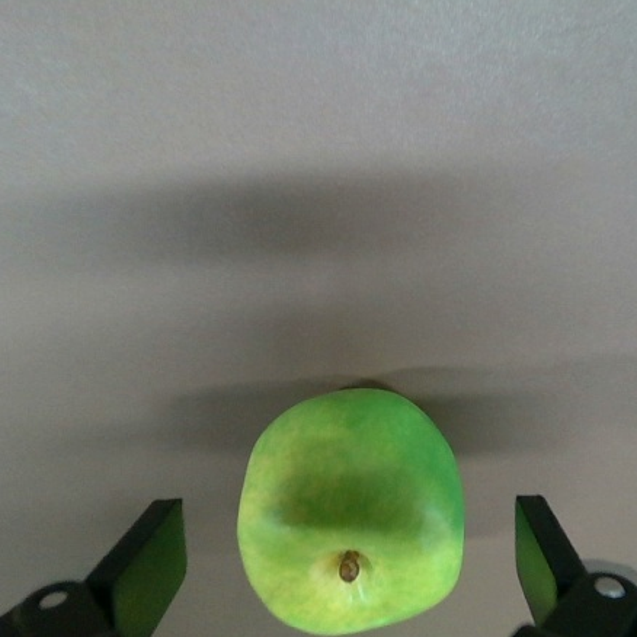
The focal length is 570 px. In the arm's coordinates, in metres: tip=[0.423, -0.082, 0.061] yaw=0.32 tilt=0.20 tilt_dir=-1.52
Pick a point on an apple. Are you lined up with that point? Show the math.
Apple: pixel (352, 503)
Where the gripper would land: (351, 499)
Gap right in the image: about 0.001 m
Gap up in the image: about -0.001 m
Image right, in the arm's axes = (cos(yaw), sin(yaw)) = (cos(0.32), sin(0.32)) = (0.949, 0.315)
Image up, in the arm's axes = (-sin(yaw), cos(yaw)) = (-0.315, 0.949)
Move = gap right * image right + gap up * image up = 0.001 * (0.949, 0.315) + (-0.001) * (-0.315, 0.949) = (0.001, -0.001) m
New position = tip + move = (0.423, -0.082) + (0.001, -0.001) = (0.424, -0.083) m
Distance to move = sqrt(0.001^2 + (-0.001)^2) = 0.001 m
Lined up (within 0.02 m)? 0.001 < 0.02, so yes
